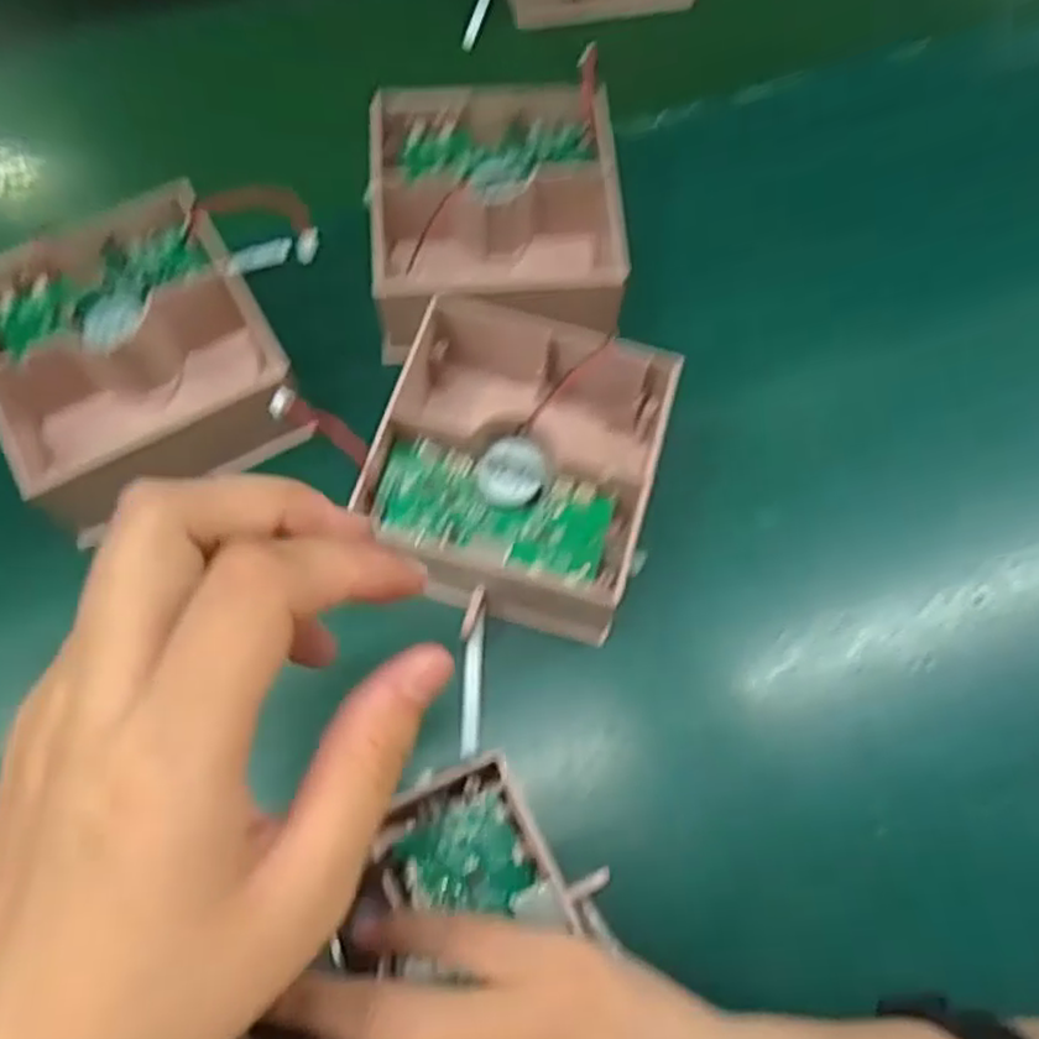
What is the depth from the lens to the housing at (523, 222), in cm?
37.8
